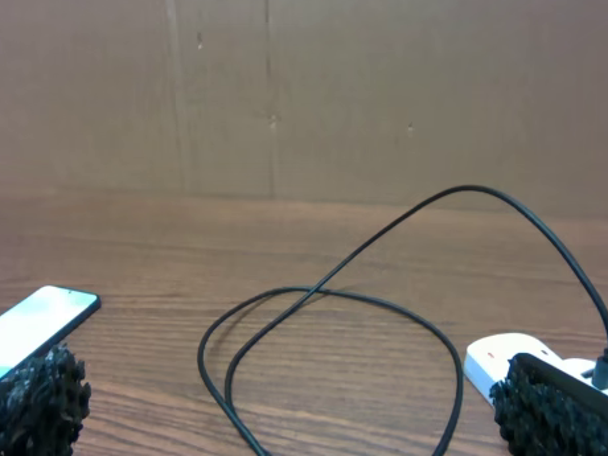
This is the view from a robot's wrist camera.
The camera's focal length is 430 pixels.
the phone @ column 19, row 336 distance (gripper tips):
15 inches
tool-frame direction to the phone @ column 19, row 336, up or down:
down
